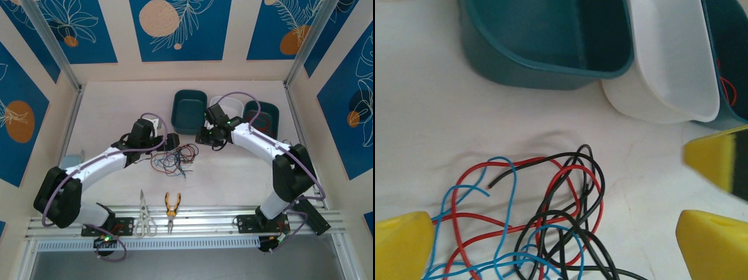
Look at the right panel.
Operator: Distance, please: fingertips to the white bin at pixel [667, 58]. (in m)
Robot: 0.367
